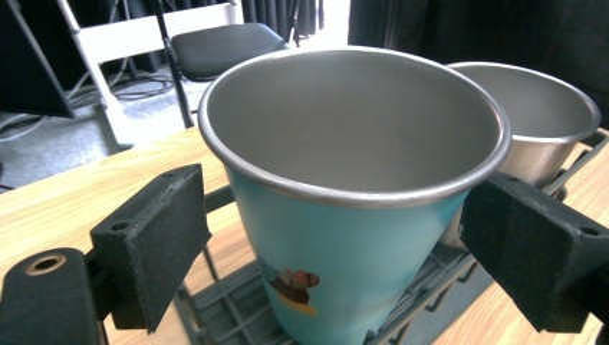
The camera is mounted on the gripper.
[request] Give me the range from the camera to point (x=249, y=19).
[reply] About 1.980 metres
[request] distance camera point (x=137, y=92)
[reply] About 1.736 metres
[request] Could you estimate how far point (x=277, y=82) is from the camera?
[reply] About 0.122 metres
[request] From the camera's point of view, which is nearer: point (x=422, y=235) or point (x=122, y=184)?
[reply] Point (x=422, y=235)
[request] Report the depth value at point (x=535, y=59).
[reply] About 1.053 metres
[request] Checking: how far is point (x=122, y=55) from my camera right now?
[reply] About 1.473 metres
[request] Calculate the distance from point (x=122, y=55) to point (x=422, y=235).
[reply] About 1.757 metres
